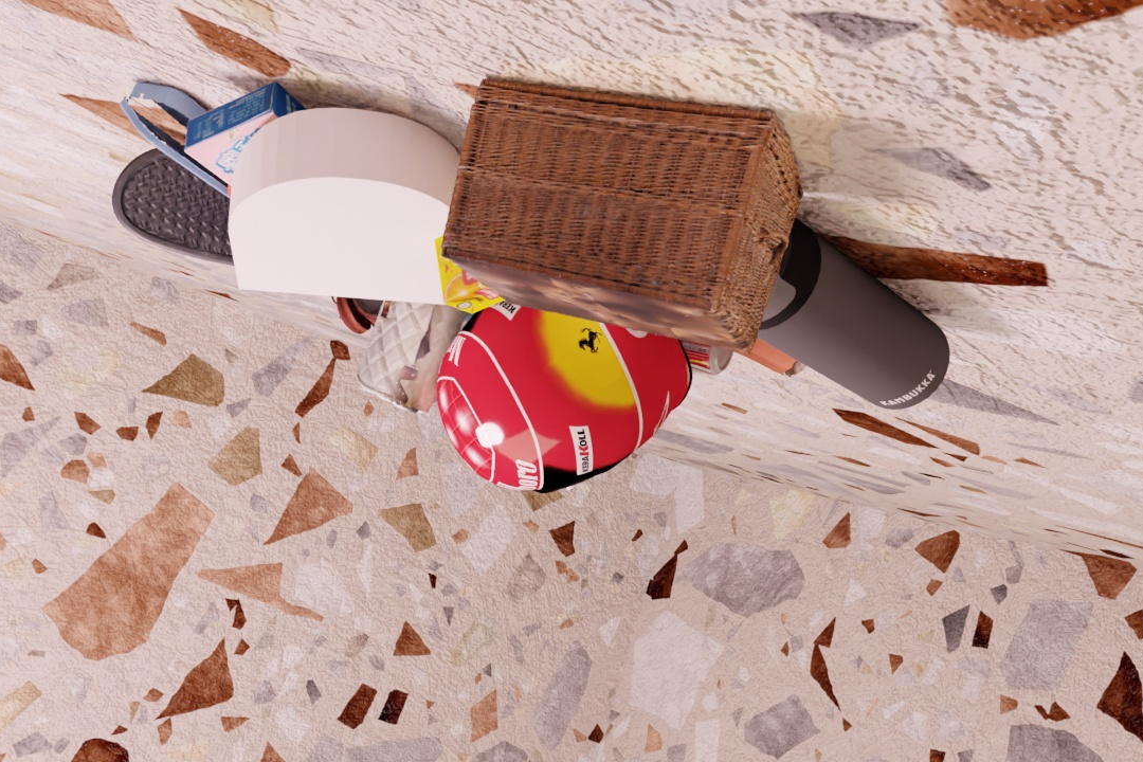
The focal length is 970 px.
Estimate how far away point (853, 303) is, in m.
0.677
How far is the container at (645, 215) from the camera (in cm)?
59.3
